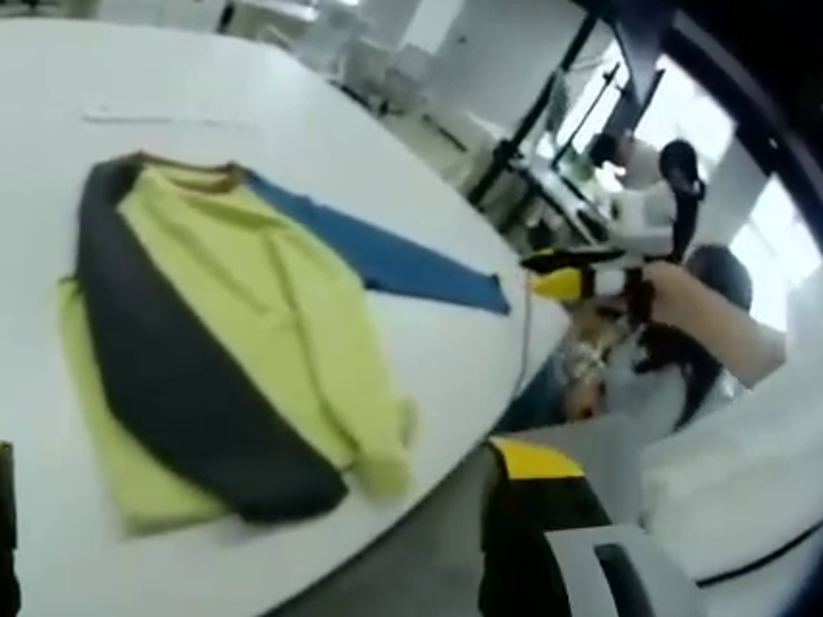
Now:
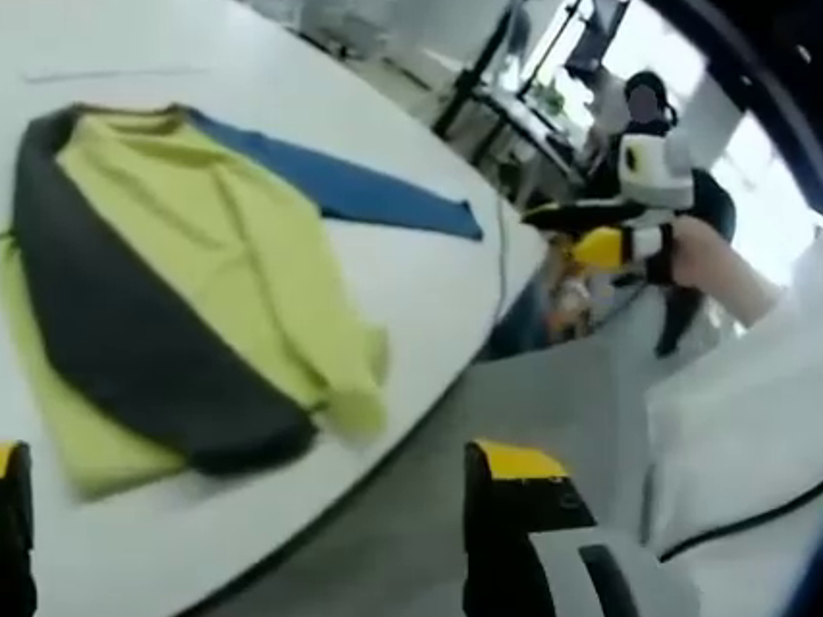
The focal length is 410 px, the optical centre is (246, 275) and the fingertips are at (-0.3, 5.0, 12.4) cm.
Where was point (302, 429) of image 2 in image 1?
[334, 487]
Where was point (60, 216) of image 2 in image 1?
[122, 267]
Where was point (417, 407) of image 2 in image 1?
[438, 472]
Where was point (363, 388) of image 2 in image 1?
[391, 454]
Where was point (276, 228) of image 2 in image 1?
[322, 297]
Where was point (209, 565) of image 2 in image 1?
[240, 600]
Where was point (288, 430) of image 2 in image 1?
[321, 487]
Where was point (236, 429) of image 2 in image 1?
[275, 482]
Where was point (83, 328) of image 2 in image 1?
[142, 380]
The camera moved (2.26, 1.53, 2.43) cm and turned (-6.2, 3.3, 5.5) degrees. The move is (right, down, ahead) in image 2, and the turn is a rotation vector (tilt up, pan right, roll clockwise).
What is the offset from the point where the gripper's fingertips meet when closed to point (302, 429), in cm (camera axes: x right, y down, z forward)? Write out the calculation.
In image 1: (334, 487)
Lens distortion: too large to triangulate
Depth: about 24.3 cm
Right of the camera: about 3.5 cm
Down from the camera: about 9.7 cm
Offset = (right, down, depth) - fingertips = (3.5, 9.7, 24.3) - (-0.3, 5.0, 12.4) = (3.8, 4.7, 11.9) cm
Between the fingers? no
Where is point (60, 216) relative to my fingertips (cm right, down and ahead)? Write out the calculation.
In image 1: (122, 267)
Lens distortion: too large to triangulate
Depth: about 29.4 cm
Right of the camera: about -14.5 cm
Down from the camera: about -4.6 cm
Offset = (right, down, depth) - fingertips = (-14.5, -4.6, 29.4) - (-0.3, 5.0, 12.4) = (-14.2, -9.6, 17.0) cm
Between the fingers? no
